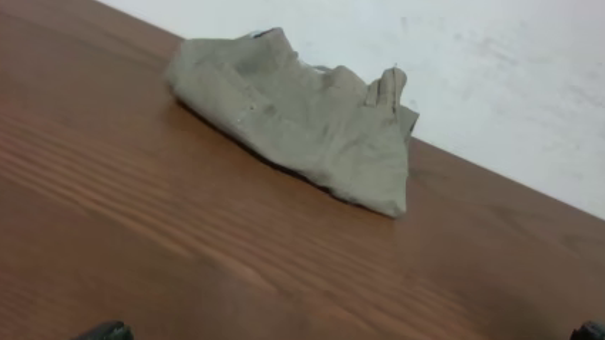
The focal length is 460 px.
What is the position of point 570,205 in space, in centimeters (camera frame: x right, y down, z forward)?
(37.3, 4.9, 60.4)

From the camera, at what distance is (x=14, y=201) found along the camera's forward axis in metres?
0.328

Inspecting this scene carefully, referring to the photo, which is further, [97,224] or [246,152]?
[246,152]

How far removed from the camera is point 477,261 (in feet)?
1.409

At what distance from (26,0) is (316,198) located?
0.429 m

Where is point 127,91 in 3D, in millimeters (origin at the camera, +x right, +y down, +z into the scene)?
(-172, -78, 484)

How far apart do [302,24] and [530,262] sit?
0.390m

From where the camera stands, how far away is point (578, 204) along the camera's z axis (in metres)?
0.605

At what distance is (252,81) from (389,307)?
0.261 meters

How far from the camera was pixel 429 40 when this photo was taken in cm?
56.0

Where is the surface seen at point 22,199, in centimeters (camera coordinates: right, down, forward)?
(-18.6, 2.0, 33.0)

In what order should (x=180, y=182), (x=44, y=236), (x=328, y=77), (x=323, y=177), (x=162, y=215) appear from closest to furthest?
(x=44, y=236)
(x=162, y=215)
(x=180, y=182)
(x=323, y=177)
(x=328, y=77)

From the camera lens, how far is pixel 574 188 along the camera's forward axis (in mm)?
597

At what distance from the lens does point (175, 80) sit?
1.554 ft

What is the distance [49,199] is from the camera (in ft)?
1.105

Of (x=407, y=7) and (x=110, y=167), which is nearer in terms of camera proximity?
(x=110, y=167)

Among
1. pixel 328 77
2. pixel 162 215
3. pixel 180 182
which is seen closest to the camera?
pixel 162 215

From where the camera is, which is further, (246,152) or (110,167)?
(246,152)

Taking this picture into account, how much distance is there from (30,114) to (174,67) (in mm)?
131

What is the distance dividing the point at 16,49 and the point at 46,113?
4.56 inches

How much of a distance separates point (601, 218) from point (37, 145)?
0.668 m

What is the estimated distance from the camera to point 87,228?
0.326 m

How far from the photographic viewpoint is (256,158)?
1.505 ft
